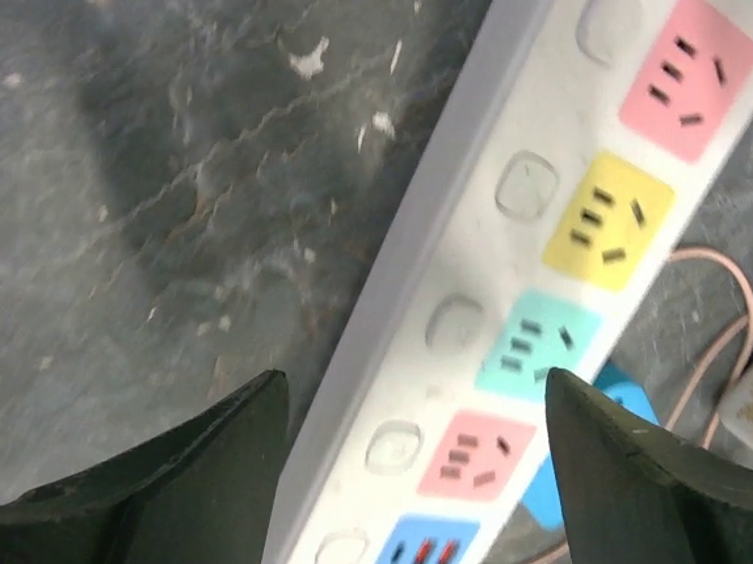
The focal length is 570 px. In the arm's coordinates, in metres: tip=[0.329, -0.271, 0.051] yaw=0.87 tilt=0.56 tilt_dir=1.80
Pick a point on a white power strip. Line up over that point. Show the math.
White power strip: at (611, 87)
Going straight down, the gripper lands at: (404, 367)
Error right in the image ≈ 0.055 m
Error up in the image ≈ 0.071 m
Image right, in the arm's axes = (cos(yaw), sin(yaw)) = (cos(0.87), sin(0.87)) = (0.645, 0.764)
Image up, in the arm's axes = (-sin(yaw), cos(yaw)) = (-0.764, 0.645)
Move = error right × image right + error up × image up = 0.055 × (0.645, 0.764) + 0.071 × (-0.764, 0.645) = (-0.019, 0.088) m
Goal = tip + move = (0.329, -0.271) + (-0.019, 0.088) = (0.310, -0.183) m
Distance to move = √((-0.019)² + 0.088²) = 0.090 m
Lined up to begin with (within 0.02 m)? 0.090 ≥ 0.02, so no
